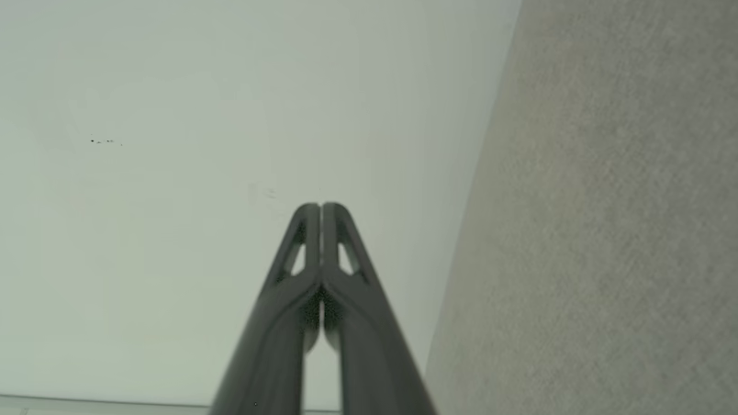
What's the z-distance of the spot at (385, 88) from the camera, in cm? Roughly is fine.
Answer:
Looks like 60 cm.
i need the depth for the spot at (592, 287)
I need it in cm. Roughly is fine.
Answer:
Approximately 24 cm.
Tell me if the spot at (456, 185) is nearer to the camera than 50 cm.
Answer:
No.
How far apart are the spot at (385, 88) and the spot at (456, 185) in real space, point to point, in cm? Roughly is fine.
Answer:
Close to 20 cm.
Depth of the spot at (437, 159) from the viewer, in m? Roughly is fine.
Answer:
Somewhere near 0.67 m.
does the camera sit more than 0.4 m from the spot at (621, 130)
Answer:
No.
